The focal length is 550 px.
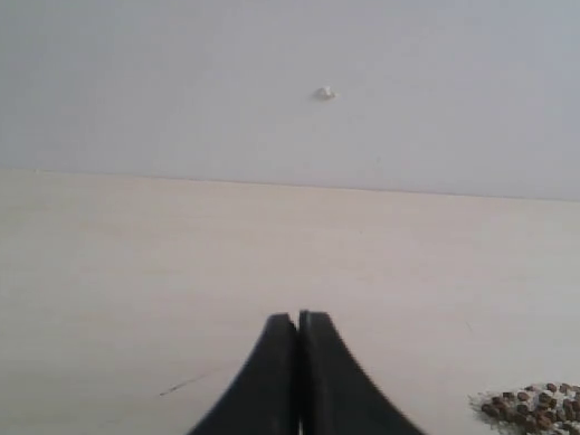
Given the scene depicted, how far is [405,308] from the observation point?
0.514 meters

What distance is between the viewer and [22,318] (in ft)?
1.446

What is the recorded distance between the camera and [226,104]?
2.233ft

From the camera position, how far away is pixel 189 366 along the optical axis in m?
0.414

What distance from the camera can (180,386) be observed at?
1.296 ft

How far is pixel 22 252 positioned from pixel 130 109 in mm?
225

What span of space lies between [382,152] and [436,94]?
0.331 ft

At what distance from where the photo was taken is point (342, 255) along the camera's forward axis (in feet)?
1.929

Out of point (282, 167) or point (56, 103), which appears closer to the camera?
point (56, 103)

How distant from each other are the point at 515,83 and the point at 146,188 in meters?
0.492

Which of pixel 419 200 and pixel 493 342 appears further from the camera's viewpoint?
pixel 419 200

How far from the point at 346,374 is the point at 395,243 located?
550mm

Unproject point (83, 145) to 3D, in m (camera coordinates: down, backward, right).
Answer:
(-0.088, -0.681, -0.255)

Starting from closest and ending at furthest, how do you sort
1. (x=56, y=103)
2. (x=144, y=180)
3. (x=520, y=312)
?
(x=520, y=312) → (x=56, y=103) → (x=144, y=180)

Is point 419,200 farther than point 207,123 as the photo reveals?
Yes

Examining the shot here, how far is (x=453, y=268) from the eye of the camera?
0.588m

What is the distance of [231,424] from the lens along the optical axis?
0.249ft

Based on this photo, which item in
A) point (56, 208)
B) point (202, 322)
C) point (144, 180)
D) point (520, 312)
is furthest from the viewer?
point (144, 180)

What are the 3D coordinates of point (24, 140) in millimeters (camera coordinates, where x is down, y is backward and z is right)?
(-93, -668, -320)

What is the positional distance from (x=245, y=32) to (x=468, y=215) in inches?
14.43

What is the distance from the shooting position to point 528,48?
27.37 inches

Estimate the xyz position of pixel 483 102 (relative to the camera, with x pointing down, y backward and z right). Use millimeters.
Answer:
(-152, -724, 254)

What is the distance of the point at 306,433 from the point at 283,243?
0.497 meters
